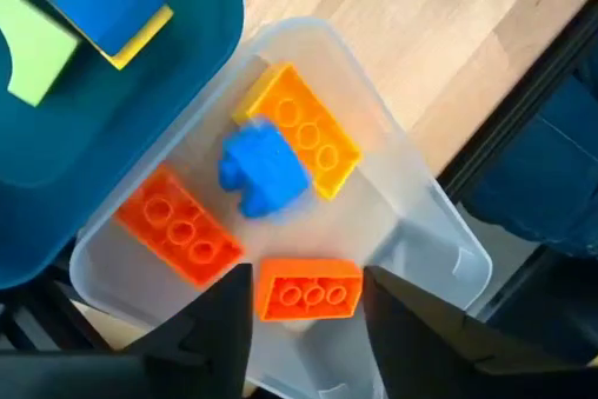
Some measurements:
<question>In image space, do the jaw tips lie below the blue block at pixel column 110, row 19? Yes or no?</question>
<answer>yes</answer>
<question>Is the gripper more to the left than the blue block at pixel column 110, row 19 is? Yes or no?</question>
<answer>no</answer>
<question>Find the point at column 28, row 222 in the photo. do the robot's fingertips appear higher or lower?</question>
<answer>lower</answer>
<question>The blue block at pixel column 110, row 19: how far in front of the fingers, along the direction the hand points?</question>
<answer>roughly 0.043 m</answer>
